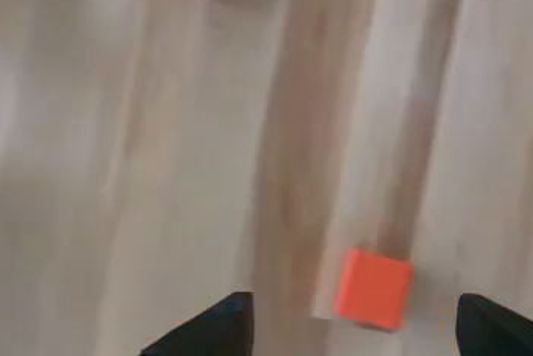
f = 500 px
Would the small orange cube @ [374, 280] go between two walls 1.5 centimetres apart? (Y/N)
N

